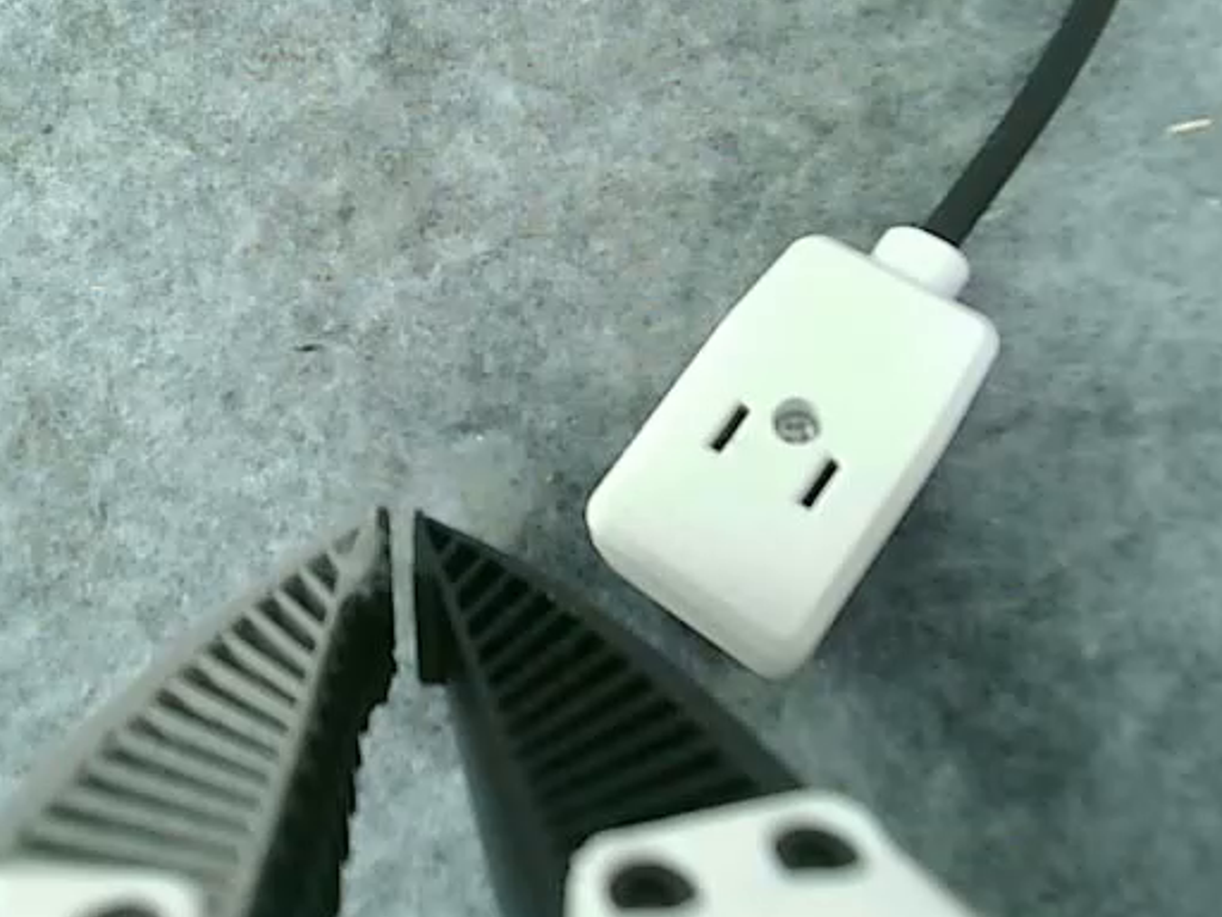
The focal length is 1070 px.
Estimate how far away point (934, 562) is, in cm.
13.9
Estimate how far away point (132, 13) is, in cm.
19.0
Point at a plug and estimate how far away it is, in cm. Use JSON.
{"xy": [764, 483], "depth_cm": 12.5}
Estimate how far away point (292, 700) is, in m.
0.094
